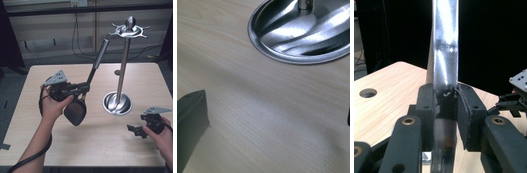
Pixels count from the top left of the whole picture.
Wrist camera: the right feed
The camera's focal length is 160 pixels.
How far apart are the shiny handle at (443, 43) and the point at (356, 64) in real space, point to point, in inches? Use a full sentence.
The segment joining the shiny handle at (443, 43) and the point at (356, 64) has a length of 86.1 in.
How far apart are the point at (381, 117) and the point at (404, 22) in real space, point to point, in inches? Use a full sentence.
The segment joining the point at (381, 117) and the point at (404, 22) has a length of 40.9 in.
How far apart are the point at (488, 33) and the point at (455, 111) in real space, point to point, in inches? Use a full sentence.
The segment joining the point at (488, 33) and the point at (455, 111) has a length of 34.1 in.
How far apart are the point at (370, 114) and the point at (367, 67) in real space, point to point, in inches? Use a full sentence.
The segment joining the point at (370, 114) and the point at (367, 67) has a length of 47.9 in.
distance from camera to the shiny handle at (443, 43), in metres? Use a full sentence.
The shiny handle at (443, 43) appears at a camera distance of 0.107 m.
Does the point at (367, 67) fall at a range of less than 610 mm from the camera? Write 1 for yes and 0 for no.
0
